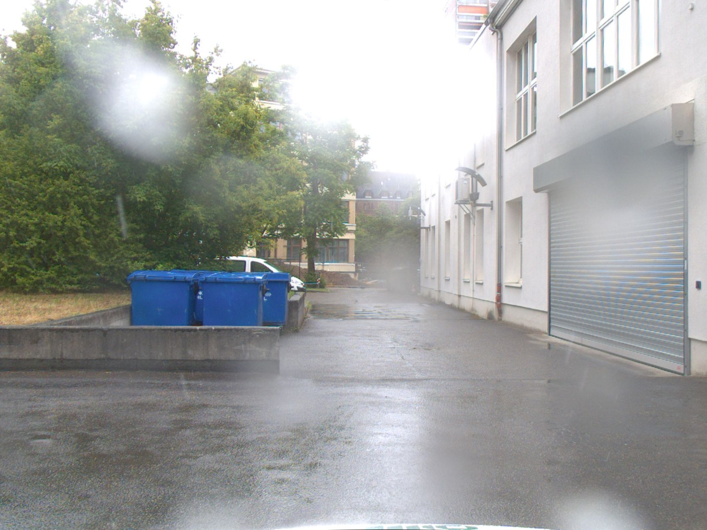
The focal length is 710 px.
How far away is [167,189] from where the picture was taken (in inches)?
757

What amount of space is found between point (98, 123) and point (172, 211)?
134 inches

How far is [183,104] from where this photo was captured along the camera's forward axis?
17.8 metres

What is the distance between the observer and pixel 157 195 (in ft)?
57.9

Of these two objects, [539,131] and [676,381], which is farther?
[539,131]

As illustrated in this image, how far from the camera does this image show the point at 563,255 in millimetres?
15623

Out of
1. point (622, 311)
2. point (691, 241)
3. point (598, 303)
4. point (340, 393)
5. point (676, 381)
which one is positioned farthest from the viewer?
point (598, 303)

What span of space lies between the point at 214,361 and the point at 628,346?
23.8ft

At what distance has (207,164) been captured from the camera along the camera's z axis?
1800 centimetres

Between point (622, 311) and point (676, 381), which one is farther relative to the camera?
point (622, 311)

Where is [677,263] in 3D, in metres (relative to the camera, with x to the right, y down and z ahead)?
(4.91, -0.02, 10.63)

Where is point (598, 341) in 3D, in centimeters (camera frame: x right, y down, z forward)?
(476, 141, 1366)

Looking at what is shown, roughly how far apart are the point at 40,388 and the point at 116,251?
937 centimetres

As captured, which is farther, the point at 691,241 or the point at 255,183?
the point at 255,183

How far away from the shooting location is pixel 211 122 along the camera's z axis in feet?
61.2

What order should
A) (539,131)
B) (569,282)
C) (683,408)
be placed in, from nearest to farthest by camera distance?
(683,408) < (569,282) < (539,131)

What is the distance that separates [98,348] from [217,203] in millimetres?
10889

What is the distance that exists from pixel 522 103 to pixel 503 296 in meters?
5.33

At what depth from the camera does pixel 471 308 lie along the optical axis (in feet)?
80.8

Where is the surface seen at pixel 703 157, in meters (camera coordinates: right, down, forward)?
(4.93, -1.45, 9.86)

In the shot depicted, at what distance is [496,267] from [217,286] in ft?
33.1

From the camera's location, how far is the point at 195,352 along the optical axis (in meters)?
9.19

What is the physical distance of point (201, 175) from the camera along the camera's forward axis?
18.0m
